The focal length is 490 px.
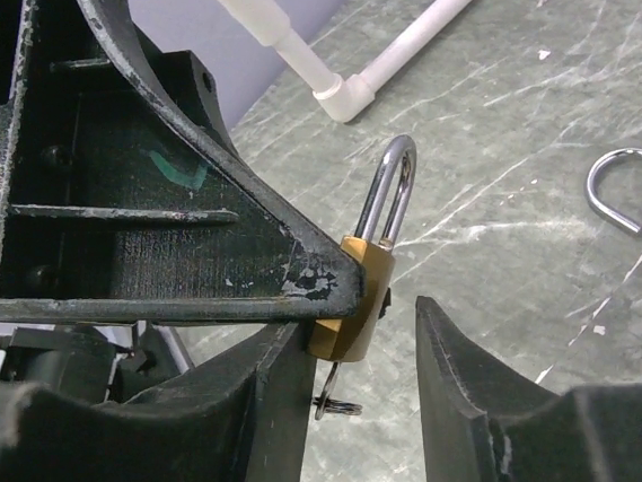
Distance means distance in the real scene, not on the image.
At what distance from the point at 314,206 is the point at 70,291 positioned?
1.244ft

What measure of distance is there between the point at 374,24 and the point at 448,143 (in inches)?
9.35

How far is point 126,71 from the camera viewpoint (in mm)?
124

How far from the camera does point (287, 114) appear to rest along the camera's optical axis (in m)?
0.604

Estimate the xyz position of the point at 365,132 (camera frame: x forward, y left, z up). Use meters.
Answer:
(0.507, -0.046, 0.112)

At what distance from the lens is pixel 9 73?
13.8cm

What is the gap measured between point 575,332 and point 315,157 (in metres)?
0.327

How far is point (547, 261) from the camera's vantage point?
0.330m

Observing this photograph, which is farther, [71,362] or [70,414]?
[71,362]

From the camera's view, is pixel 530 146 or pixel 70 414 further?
pixel 530 146

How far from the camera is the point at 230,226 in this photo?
0.403ft

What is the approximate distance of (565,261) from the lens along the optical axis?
0.322 meters

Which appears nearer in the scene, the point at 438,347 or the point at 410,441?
the point at 438,347

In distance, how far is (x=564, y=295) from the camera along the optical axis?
1.026ft

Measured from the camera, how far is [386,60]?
1.643ft

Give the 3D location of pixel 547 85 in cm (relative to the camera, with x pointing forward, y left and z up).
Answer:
(39.9, -19.4, 13.4)

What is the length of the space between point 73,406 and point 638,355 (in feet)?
1.034
